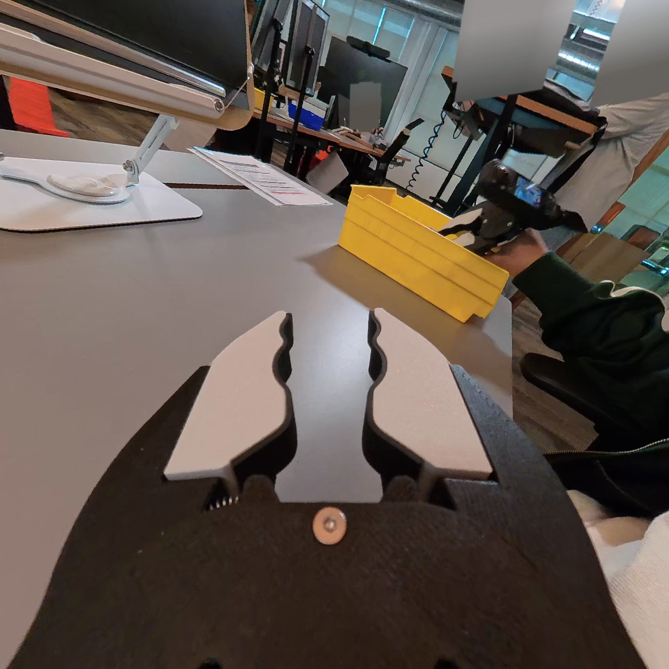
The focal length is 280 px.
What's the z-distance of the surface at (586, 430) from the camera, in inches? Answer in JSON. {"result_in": 70}
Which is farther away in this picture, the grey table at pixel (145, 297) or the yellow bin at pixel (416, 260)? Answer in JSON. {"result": "yellow bin"}
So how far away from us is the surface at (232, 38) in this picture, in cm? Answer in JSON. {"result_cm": 31}
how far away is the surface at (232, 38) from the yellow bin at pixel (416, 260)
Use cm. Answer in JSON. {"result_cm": 35}
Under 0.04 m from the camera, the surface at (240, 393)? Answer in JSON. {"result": false}
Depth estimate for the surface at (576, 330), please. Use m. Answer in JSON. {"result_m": 0.40}
